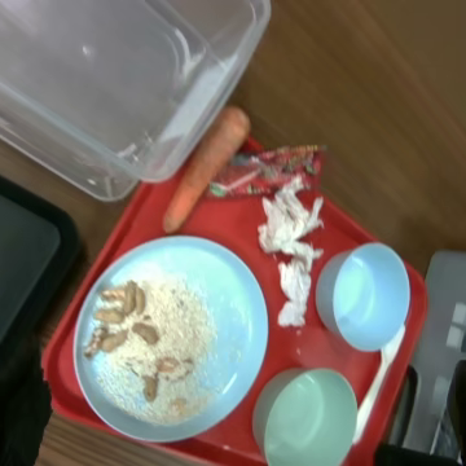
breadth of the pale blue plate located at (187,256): 7.1 in.
